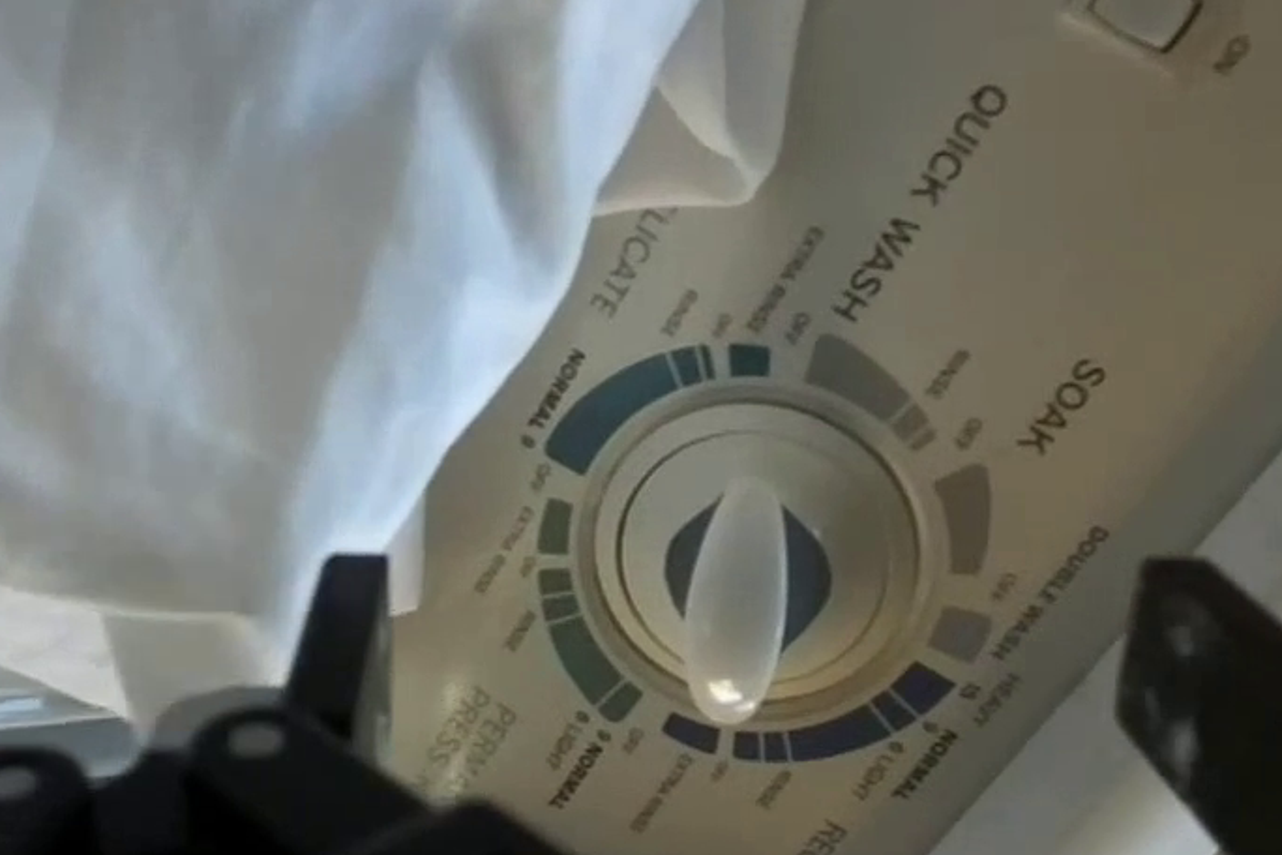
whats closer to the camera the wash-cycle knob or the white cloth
The white cloth.
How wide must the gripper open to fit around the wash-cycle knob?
6.4 cm.
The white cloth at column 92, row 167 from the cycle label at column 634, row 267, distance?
12.8 cm.
